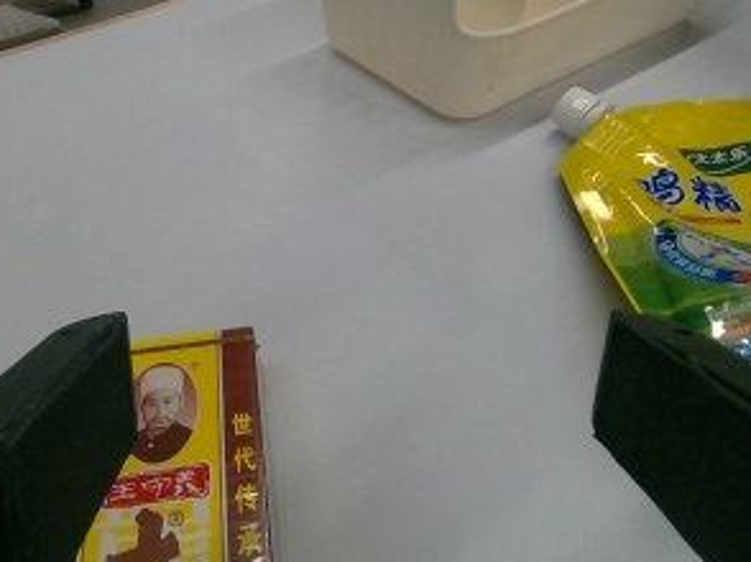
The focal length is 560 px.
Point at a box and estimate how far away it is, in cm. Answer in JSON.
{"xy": [177, 555], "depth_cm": 13.4}
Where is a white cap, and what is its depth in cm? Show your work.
Location: (581, 108)
Opposite edges: (563, 95), (592, 124)
Apparent size = √((592 - 563)² + (124 - 95)²) = 41 px
Physical size ≈ 2.0 cm
Distance = focal length × physical size / apparent size = 560 × 2.0 / 41 = 27.3 cm
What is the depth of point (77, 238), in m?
0.25
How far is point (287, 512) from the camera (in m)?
0.16
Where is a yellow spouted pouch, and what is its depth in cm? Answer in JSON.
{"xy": [703, 182], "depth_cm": 23.3}
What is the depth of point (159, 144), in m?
0.29
